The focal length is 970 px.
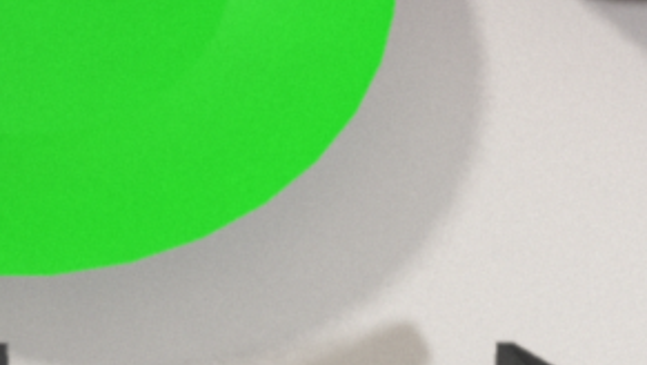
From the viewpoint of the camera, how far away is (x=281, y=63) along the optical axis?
21.2 cm

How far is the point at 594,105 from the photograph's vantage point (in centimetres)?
24.3

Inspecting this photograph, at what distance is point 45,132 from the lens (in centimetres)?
20.0

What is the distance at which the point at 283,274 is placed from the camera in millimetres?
204

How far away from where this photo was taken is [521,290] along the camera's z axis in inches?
8.50

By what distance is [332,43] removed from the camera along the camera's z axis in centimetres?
21.4
